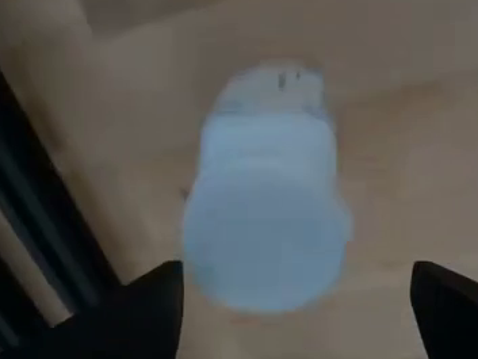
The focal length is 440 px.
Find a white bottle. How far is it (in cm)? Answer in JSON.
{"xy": [267, 216], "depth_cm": 10.1}
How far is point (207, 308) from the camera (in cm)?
23.1
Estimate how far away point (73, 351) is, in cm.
6.2
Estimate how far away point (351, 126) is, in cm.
17.4
